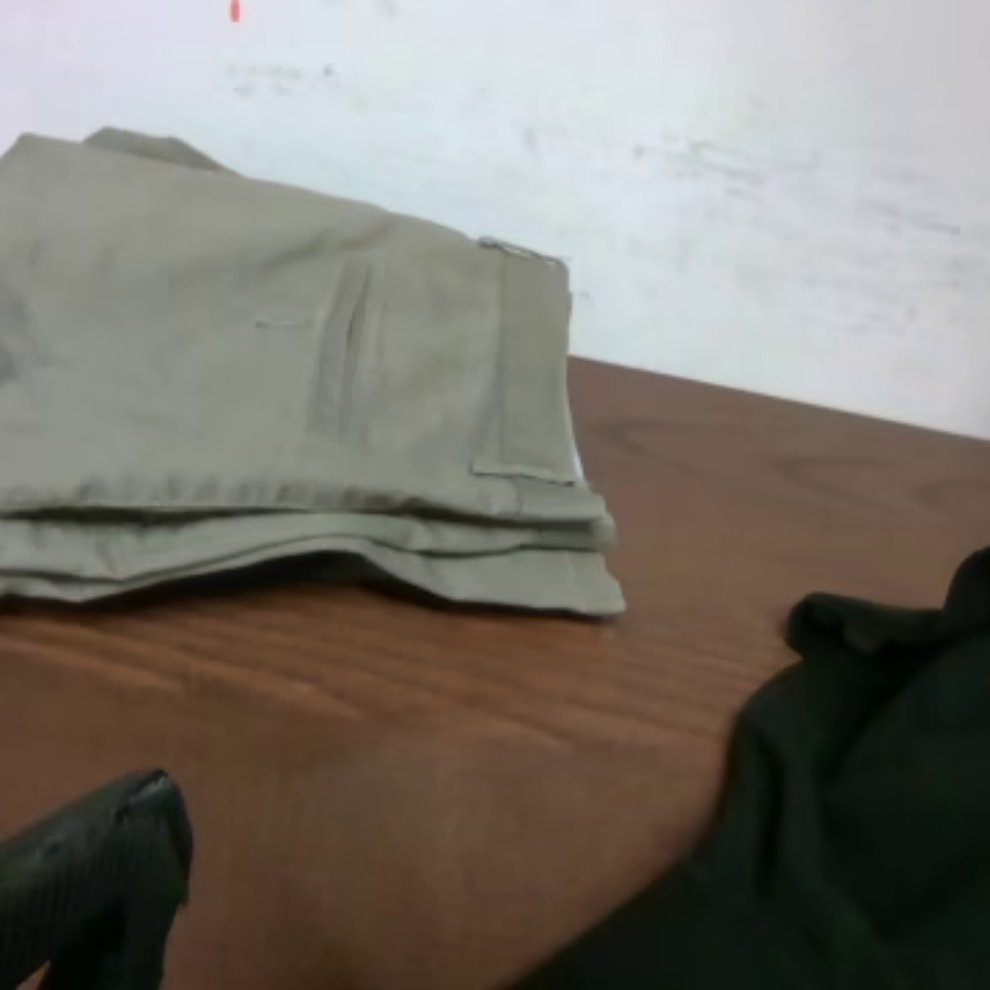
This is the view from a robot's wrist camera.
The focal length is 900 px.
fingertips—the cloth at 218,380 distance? About 0.308m
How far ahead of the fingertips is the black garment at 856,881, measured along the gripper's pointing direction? About 0.140m
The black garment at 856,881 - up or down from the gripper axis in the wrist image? Down
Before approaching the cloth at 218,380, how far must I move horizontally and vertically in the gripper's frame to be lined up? Left: 0.156m, down: 0.041m
